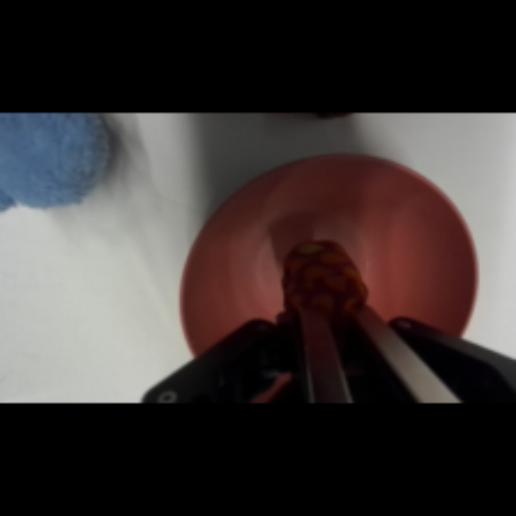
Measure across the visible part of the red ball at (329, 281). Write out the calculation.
Real size ≈ 3.8 cm
Edge pixels: (284, 270), (367, 291)
Size in the image = √((367 − 284)² + (291 − 270)²) = 86 px
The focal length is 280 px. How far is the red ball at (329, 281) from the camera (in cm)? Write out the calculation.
Depth = focal length × real size ÷ size in the image = 280 × 3.8 ÷ 86 = 12.4 cm
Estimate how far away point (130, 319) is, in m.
0.230
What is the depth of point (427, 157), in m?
0.194
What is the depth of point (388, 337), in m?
0.093
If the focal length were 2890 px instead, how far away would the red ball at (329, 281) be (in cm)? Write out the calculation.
Depth = focal length × real size ÷ size in the image = 2890 × 3.8 ÷ 86 = 127.7 cm
